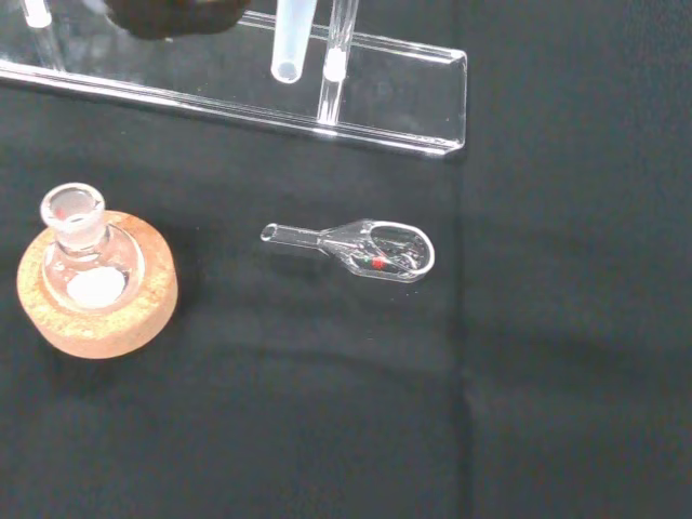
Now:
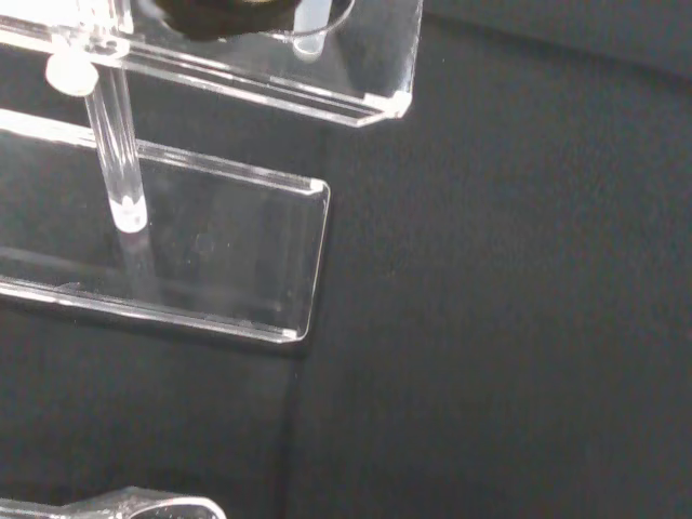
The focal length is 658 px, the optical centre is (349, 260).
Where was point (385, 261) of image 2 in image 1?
[511, 105]
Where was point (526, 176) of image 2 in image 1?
[609, 54]
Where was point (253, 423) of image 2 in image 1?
[432, 199]
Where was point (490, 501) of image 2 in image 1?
[607, 254]
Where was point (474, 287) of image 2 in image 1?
[579, 123]
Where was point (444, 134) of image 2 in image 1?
[545, 26]
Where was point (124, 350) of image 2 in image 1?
[340, 152]
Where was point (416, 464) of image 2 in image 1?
[551, 230]
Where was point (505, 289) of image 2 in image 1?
[603, 125]
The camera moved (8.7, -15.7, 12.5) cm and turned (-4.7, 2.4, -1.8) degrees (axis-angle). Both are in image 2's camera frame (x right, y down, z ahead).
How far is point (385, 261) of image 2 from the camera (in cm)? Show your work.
Match in image 1: (511, 105)
Lens distortion: small
Corrected for the turn = (511, 105) rotated by (4.7, -2.4, 1.8) degrees = (491, 53)
Disparity in y = 53 - 261 = -208 px
Pixels from centre = 53 - 260 = -207 px
Depth = (focal length * move down - pixels from centre * move ahead) / disparity = (658 * (-15.7) - (-207) * 12.5) / (-208) = (-10330.6 - (-2587.5)) / (-208) = -7743.1 / (-208) = 37.2 cm
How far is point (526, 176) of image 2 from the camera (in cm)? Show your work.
Match in image 1: (609, 54)
Lens distortion: small
Corrected for the turn = (609, 54) rotated by (4.7, -2.4, 1.8) degrees = (592, 5)
Disparity in y = 5 - 176 = -171 px
Pixels from centre = 5 - 260 = -255 px
Depth = (focal length * move down - pixels from centre * move ahead) / disparity = (658 * (-15.7) - (-255) * 12.5) / (-171) = (-10330.6 - (-3187.5)) / (-171) = -7143.1 / (-171) = 41.8 cm
